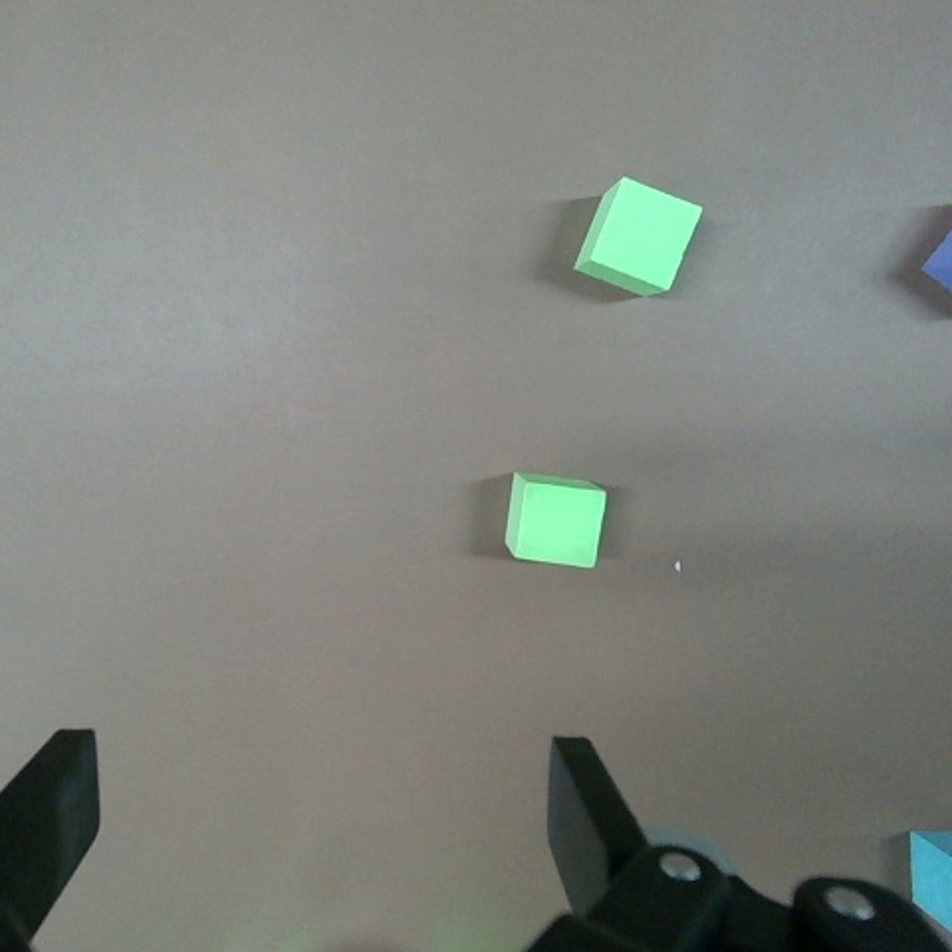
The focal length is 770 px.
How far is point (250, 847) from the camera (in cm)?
69.3
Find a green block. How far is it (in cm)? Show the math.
Position in the image: (641, 227)
Opposite edges: (594, 220), (681, 255)
Apparent span = √((681 − 594)² + (255 − 220)²) = 94 px
Actual span ≈ 6.5 cm
Depth = focal length × actual span / apparent span = 770 × 6.5 / 94 = 53.2 cm
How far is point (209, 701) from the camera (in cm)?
67.3
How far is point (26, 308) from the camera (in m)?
0.628
